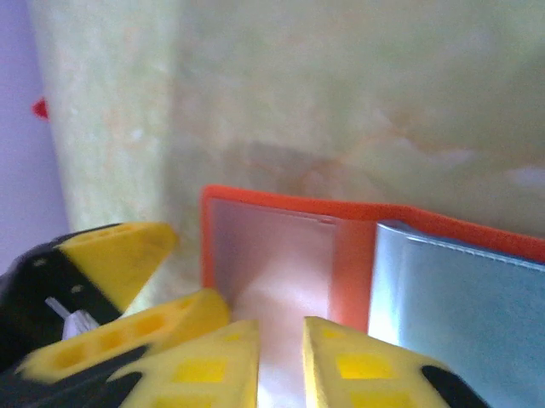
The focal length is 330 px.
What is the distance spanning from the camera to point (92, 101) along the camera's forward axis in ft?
0.975

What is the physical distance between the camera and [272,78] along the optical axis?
129mm

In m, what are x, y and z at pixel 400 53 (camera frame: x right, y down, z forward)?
(0.035, -0.042, 0.092)

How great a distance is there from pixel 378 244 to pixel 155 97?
6.66 inches

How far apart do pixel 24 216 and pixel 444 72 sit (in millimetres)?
619

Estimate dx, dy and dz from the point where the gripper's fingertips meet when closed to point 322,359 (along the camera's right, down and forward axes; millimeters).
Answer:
(8, -5, -25)

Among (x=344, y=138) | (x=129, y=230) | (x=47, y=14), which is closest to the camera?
(x=344, y=138)

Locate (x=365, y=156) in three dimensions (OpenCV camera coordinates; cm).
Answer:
(2.9, -1.5, 10.6)

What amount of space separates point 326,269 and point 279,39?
0.086 m

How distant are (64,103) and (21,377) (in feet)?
1.193

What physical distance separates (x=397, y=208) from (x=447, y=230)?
0.051 feet

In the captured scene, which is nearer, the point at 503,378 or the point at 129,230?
the point at 503,378

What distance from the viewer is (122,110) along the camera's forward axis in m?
0.248

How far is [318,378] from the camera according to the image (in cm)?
6.2

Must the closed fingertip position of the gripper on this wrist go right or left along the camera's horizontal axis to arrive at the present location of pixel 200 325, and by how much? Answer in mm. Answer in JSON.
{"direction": "left", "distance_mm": 28}

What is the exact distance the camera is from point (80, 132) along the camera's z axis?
0.344m

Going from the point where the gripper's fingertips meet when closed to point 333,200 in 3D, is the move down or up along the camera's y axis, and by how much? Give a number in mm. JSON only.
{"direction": "up", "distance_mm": 38}

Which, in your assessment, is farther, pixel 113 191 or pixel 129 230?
pixel 113 191

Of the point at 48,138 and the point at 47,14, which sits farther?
the point at 48,138

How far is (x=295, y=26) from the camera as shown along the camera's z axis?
4.58 inches

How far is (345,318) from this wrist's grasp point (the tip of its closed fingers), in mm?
28

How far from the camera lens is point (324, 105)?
11.4 cm

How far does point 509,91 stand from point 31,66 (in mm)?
624

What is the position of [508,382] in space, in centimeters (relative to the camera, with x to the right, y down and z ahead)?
(5.4, 4.1, 7.6)

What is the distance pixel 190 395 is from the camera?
2.30 inches

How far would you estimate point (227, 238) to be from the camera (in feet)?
0.515

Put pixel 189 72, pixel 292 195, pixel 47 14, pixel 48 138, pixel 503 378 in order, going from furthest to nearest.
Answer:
pixel 48 138 > pixel 47 14 > pixel 189 72 > pixel 292 195 > pixel 503 378
